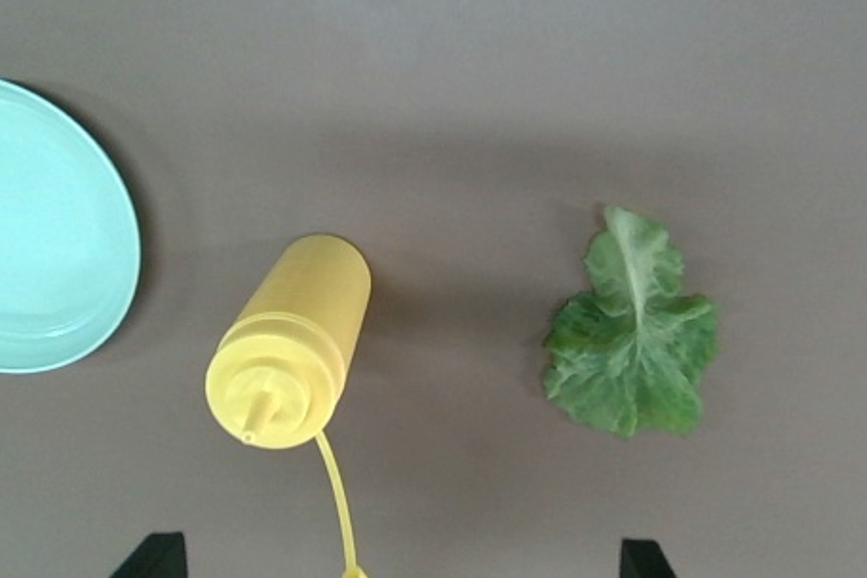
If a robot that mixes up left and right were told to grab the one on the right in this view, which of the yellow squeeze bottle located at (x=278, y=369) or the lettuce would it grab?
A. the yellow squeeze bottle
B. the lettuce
A
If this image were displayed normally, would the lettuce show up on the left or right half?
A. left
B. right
B
